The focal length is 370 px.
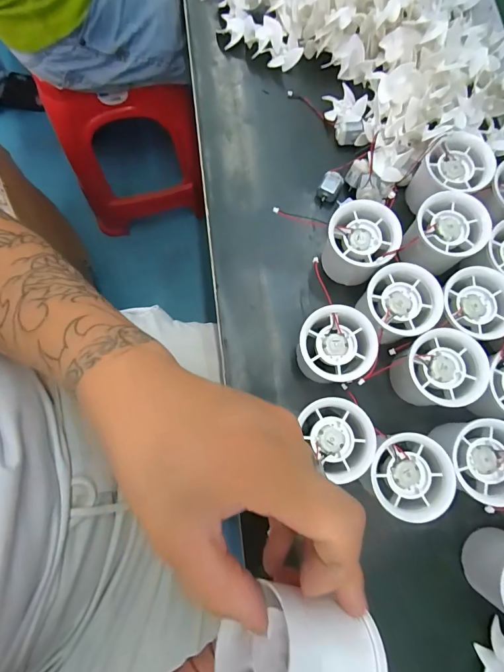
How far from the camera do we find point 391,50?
0.346 meters

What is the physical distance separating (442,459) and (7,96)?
1588 mm

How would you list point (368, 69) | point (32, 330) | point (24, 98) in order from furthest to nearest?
point (24, 98), point (368, 69), point (32, 330)

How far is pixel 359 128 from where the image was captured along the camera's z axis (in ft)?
1.150

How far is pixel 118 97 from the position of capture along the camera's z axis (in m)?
0.758

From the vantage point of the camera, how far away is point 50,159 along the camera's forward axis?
4.314 feet

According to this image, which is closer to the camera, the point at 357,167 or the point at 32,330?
the point at 32,330

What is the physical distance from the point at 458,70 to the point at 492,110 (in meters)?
0.064

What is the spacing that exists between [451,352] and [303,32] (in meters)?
0.341

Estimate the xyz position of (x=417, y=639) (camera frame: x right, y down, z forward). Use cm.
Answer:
(13.0, 23.8, 28.9)

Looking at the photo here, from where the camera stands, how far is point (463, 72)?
0.332m

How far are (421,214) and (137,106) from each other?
2.385 ft

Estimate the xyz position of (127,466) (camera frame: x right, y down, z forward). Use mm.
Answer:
(-57, 59, 167)

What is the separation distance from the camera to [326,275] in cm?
34.1

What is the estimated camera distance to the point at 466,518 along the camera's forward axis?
11.54 inches

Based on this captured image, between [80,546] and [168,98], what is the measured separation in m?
0.816

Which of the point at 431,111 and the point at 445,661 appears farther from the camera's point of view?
the point at 431,111

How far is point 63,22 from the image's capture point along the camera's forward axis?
1.884 feet

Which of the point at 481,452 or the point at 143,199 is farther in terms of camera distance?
the point at 143,199

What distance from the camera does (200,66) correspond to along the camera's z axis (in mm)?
388

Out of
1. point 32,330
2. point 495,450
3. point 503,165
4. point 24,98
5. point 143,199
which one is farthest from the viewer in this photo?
point 24,98

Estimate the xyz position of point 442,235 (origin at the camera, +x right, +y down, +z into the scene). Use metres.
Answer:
(0.153, -0.081, 0.296)
